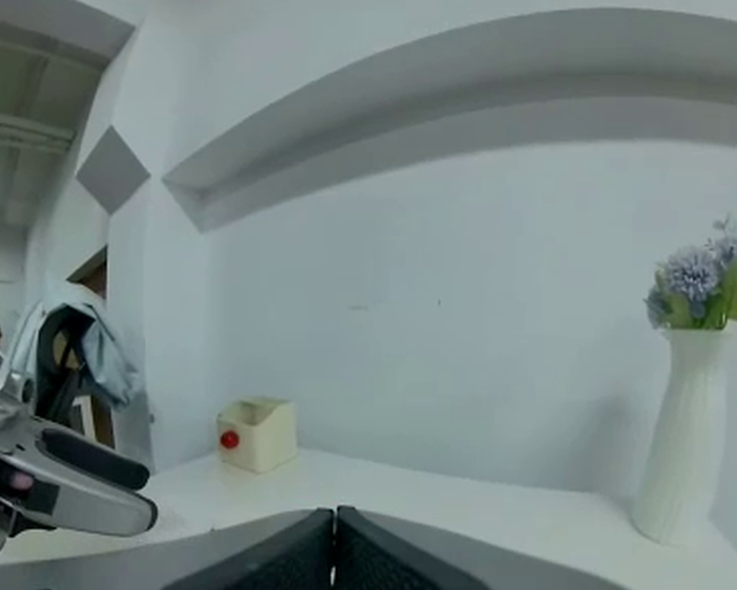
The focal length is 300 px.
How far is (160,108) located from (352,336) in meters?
0.979

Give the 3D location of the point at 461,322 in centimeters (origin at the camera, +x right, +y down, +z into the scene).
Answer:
(17.0, 4.7, 54.9)

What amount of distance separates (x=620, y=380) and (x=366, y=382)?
1.548ft

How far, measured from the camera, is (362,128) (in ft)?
2.310

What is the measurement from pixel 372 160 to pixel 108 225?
1298mm

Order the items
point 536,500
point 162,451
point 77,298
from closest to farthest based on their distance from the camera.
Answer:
point 536,500 → point 77,298 → point 162,451

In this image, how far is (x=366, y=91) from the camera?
0.614m

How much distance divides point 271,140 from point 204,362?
69.0 cm

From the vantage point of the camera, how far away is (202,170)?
0.842m

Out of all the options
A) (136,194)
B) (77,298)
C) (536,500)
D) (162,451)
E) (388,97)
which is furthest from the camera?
(136,194)

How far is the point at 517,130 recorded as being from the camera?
0.547 meters

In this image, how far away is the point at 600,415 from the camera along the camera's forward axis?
414 millimetres

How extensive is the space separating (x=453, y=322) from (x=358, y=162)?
16.50 inches

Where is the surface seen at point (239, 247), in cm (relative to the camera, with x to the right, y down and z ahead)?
(-37.2, -14.8, 85.4)

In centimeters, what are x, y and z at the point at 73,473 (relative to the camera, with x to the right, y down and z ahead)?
(-16.6, 9.1, 10.6)

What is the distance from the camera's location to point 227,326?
2.777 ft

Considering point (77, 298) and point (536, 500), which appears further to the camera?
point (77, 298)

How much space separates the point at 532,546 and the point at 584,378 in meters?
0.299

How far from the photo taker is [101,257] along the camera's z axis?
1248mm

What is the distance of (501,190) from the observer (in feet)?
1.798

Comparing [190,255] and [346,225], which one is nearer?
[346,225]

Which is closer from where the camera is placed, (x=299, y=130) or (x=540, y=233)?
(x=540, y=233)

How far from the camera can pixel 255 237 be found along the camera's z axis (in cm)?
82.4
